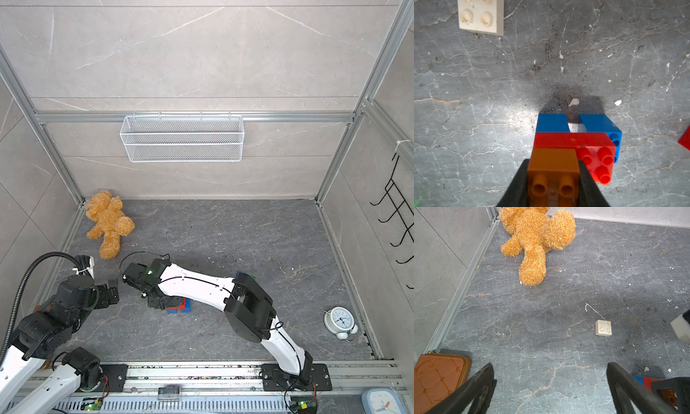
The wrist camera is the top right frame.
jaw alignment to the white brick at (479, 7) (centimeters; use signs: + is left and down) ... 6.2, -9.9
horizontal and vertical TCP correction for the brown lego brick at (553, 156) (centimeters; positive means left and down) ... 0.1, -1.2
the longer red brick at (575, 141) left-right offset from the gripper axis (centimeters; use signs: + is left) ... -1.7
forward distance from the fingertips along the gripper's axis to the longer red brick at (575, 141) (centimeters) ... 1.6
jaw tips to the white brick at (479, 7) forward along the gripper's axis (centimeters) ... 6.1
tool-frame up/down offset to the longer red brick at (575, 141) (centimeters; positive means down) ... -0.6
